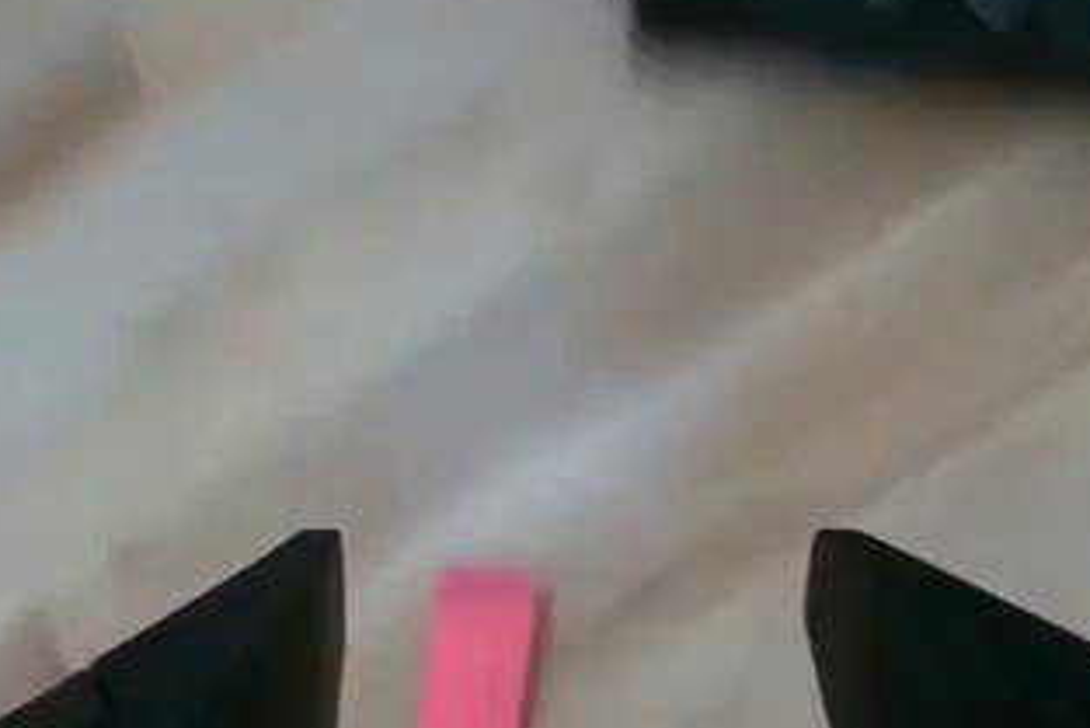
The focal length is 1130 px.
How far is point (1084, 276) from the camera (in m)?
0.209
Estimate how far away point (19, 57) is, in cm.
28.7
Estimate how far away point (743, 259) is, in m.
0.227
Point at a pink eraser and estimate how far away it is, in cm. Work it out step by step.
Position in the image: (475, 691)
Opposite edges: (423, 684), (530, 700)
Size in the image = √((530 - 423)² + (700 - 684)²) = 108 px
Actual size ≈ 2.2 cm
Distance = focal length · actual size / size in the image = 1130 · 2.2 / 108 = 23.0 cm
